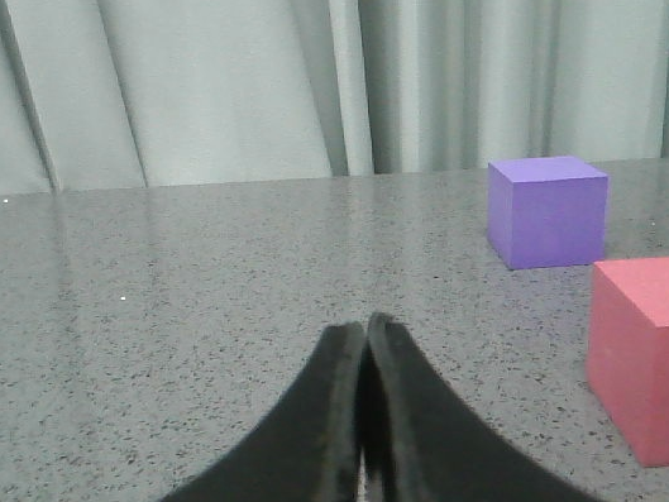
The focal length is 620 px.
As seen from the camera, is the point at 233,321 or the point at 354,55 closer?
the point at 233,321

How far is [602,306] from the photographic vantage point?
0.257 meters

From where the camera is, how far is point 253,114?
0.638m

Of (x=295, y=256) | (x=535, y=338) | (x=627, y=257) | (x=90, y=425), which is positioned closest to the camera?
(x=90, y=425)

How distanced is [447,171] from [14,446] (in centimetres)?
48.3

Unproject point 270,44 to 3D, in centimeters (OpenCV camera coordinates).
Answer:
(-6.4, -20.4, 61.0)

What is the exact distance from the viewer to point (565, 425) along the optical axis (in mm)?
256

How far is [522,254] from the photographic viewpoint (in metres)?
0.399

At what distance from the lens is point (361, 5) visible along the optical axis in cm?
60.9

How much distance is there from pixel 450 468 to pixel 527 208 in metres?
0.339

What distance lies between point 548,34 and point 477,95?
0.094 m

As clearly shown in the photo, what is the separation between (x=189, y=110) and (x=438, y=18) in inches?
10.65

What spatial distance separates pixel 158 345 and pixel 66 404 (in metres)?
0.057

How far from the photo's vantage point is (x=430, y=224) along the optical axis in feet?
1.632

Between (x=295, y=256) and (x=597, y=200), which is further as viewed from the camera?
(x=295, y=256)

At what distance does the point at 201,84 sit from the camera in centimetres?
62.8

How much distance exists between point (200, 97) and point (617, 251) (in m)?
0.423

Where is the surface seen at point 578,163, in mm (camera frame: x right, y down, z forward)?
(165, -59, 412)

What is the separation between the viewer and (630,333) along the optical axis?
231 millimetres

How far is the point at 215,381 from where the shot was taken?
1.012ft

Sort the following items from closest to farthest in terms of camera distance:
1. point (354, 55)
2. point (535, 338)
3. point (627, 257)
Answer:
1. point (535, 338)
2. point (627, 257)
3. point (354, 55)

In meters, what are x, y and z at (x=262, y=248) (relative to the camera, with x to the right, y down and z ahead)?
(-0.055, -0.002, 0.474)
